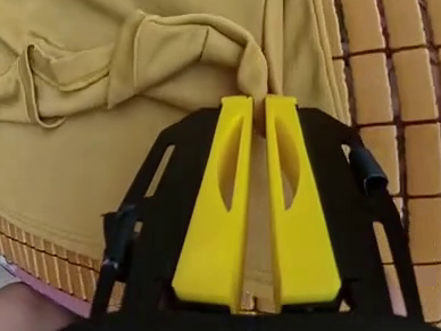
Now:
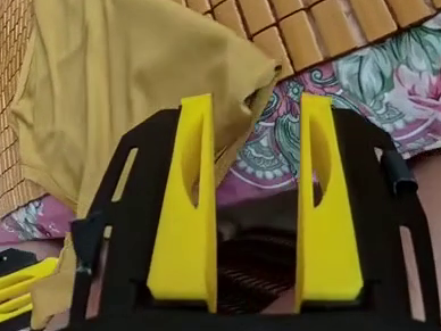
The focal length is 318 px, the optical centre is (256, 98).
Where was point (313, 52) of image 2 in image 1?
out of view
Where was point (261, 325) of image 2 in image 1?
on the gripper
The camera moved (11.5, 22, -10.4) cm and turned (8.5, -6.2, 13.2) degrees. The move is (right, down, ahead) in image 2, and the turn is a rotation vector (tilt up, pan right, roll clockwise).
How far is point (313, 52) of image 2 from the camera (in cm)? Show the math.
Same point in image 1: out of view, so can't triangulate
Depth by eye ≈ 23.8 cm
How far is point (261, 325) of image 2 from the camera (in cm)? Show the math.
Same point in image 1: it moves with the camera, so can't triangulate
Depth by eye ≈ 4.7 cm
